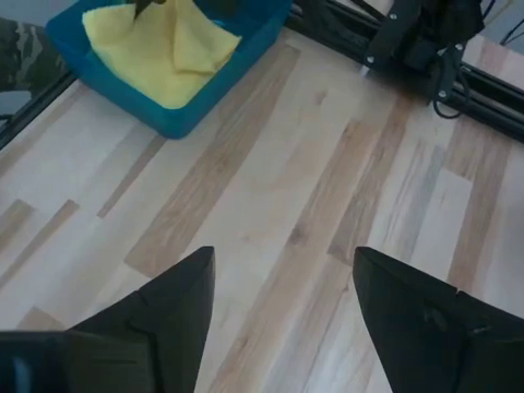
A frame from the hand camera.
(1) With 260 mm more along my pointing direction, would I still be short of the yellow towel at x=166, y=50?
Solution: Yes
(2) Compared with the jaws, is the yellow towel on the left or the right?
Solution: Left
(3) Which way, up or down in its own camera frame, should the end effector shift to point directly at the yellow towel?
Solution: Up
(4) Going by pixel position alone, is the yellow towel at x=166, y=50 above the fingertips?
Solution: Yes
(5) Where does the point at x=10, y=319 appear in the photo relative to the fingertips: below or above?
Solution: Below
